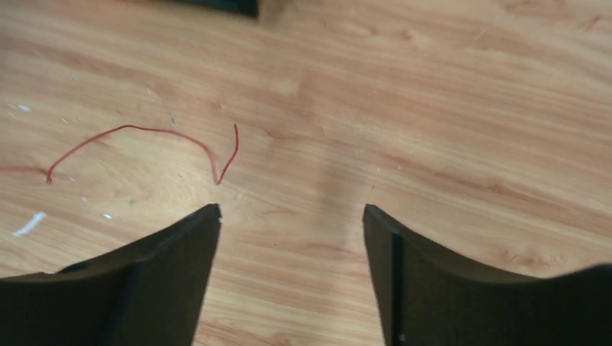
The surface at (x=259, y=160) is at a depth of 11.0 in.
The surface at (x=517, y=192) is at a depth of 10.8 in.
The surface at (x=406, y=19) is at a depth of 11.0 in.
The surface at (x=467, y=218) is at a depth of 10.8 in.
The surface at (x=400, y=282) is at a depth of 3.3 in.
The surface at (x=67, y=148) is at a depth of 11.1 in.
